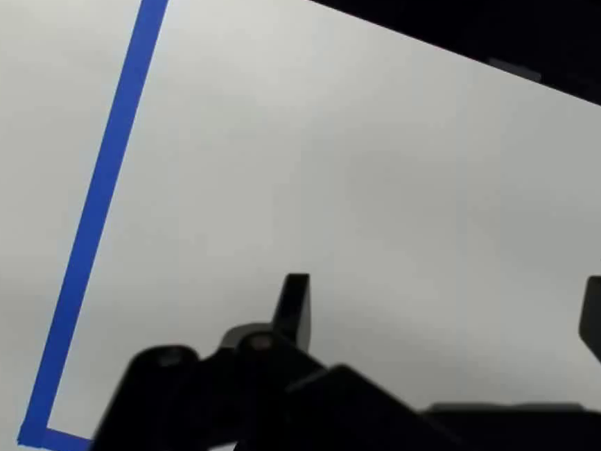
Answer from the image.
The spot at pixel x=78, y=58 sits 51 centimeters from the camera.
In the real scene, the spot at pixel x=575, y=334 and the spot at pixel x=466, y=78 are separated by 29 centimeters, point to point.
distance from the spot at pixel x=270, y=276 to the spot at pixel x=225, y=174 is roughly 11 centimeters
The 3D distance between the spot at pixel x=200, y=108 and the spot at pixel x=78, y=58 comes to 12 centimeters.
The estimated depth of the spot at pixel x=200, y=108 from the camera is 51 centimeters.
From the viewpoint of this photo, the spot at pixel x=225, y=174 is 52 centimeters away.
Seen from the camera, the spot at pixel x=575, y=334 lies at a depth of 51 centimeters.
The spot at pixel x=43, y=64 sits 51 centimeters from the camera.
